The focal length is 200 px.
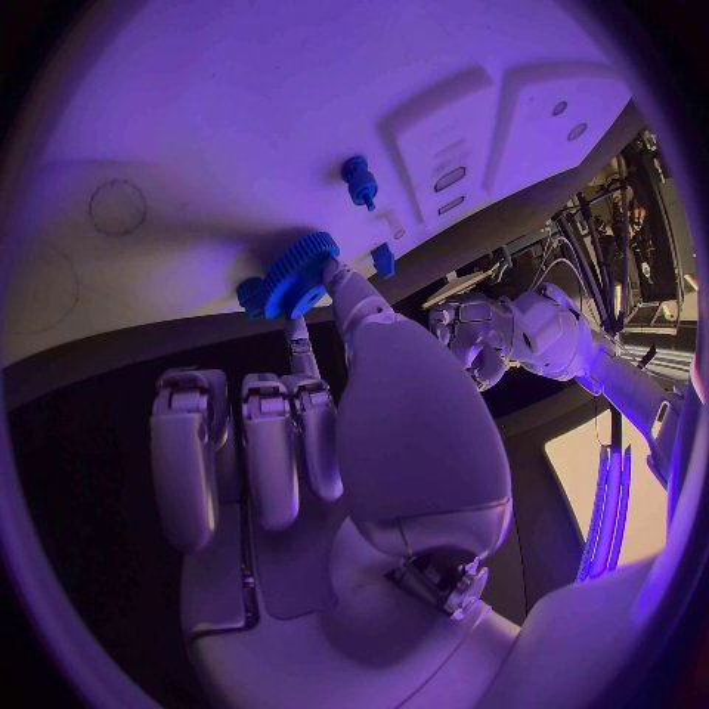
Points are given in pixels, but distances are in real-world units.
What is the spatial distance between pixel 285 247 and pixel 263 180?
5.3 cm

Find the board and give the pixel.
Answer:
(223,133)

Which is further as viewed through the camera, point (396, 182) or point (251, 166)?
point (396, 182)

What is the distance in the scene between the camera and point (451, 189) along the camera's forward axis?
11.4 cm

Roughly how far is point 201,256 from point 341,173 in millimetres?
80

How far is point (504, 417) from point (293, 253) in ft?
10.85

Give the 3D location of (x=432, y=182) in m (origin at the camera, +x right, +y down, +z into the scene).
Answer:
(0.052, -0.086, 0.101)

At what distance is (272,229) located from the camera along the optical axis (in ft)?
0.32

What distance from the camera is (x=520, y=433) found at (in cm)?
188.0

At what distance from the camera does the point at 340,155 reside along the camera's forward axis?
0.07m

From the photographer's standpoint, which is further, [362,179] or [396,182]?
[396,182]

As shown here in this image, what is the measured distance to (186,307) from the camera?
113 millimetres

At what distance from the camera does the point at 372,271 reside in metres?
0.24

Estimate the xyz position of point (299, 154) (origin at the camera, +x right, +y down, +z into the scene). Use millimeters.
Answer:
(-20, -65, 64)

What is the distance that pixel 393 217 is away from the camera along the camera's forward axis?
13.3 centimetres

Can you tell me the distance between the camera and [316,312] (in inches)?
12.96

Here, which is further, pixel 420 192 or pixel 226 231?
pixel 420 192

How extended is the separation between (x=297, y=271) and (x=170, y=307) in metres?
0.09
